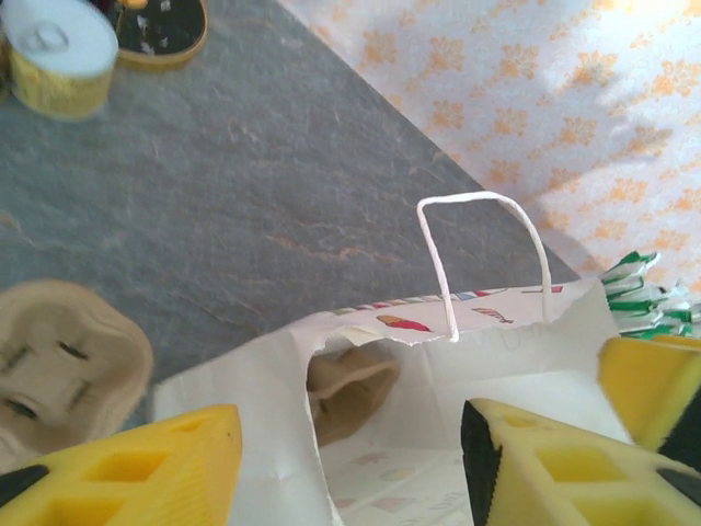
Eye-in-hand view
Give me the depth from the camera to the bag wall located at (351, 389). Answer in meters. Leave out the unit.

0.426

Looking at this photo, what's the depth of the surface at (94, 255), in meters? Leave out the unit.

0.350

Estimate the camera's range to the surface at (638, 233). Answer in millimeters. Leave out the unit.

739

